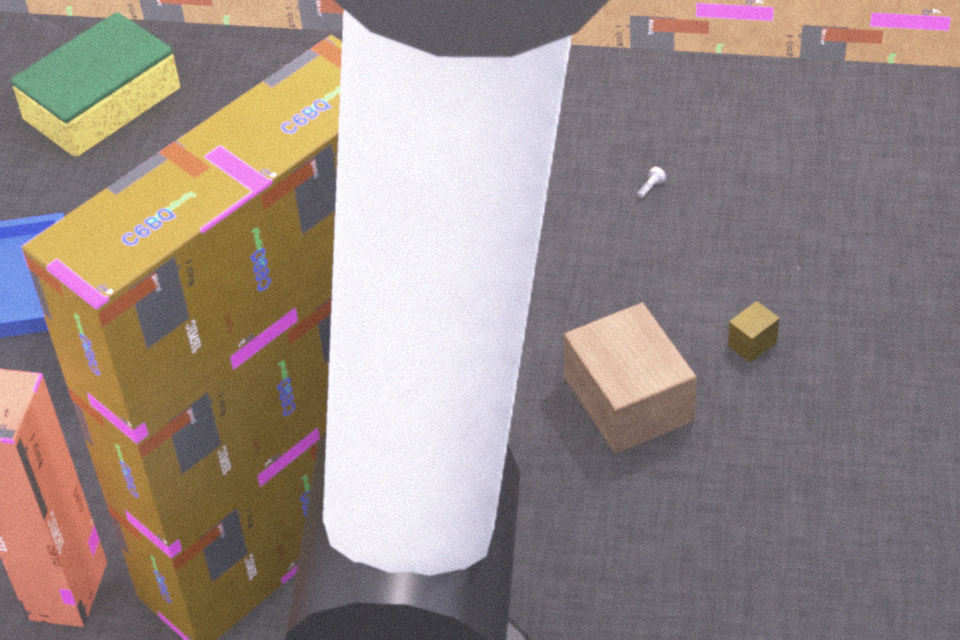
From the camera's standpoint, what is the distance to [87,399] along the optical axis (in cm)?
99.3

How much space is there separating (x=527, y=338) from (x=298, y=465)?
22.9 centimetres

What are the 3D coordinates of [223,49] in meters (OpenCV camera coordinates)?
(-0.194, -0.205, 1.476)

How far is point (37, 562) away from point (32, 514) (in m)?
0.049

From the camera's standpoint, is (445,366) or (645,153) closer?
(445,366)

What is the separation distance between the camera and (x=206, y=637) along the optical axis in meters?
1.122

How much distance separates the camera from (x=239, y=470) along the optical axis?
3.469 feet

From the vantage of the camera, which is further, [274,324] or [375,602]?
[274,324]

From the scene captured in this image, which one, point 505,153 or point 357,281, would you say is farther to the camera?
point 357,281

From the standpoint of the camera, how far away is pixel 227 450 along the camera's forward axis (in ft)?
3.408

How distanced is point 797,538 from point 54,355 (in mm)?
497

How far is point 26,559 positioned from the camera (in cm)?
109.6

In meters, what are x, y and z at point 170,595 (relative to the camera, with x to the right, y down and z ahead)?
(-0.174, 0.155, 1.099)

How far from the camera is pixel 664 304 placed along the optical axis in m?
1.285

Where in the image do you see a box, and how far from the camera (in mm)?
(207, 343), 976 mm

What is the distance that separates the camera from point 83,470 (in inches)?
48.01

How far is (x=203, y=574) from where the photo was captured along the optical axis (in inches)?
42.71

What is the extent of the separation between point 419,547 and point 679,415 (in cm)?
36.2

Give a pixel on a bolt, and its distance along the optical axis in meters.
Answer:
[654,178], 1.351 meters
